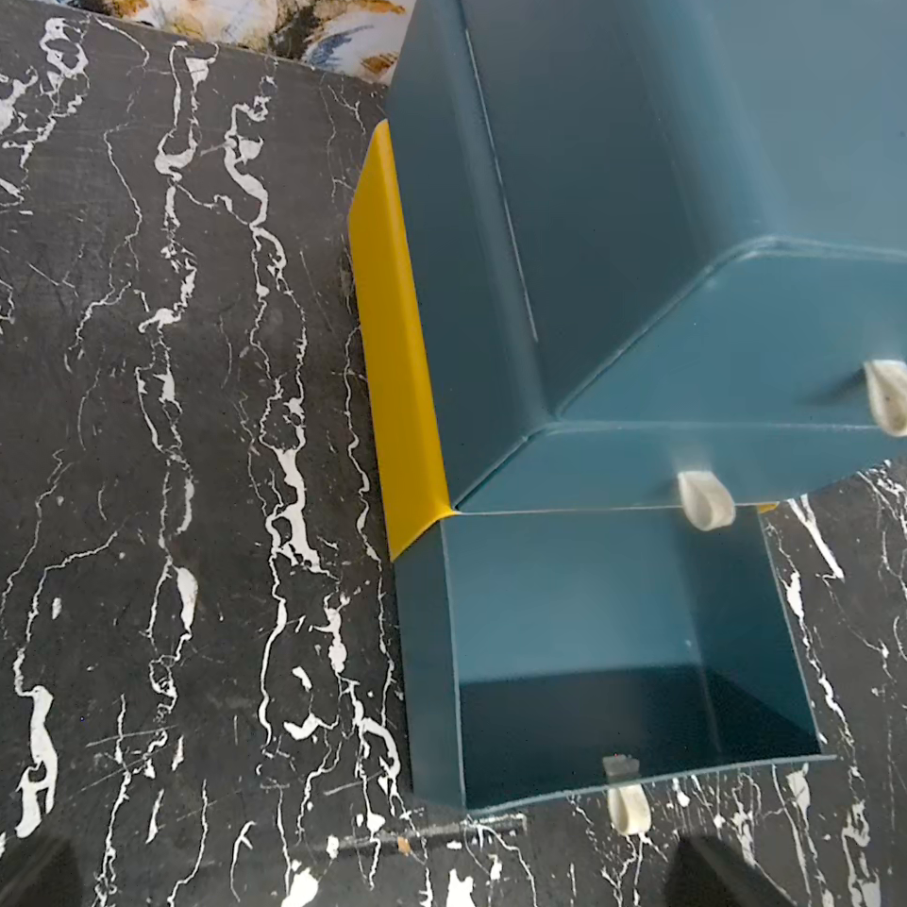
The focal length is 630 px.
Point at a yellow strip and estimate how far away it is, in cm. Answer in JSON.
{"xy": [408, 445], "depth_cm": 28.6}
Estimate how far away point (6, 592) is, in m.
0.269
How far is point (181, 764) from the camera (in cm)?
26.7
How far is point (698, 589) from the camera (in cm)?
36.1
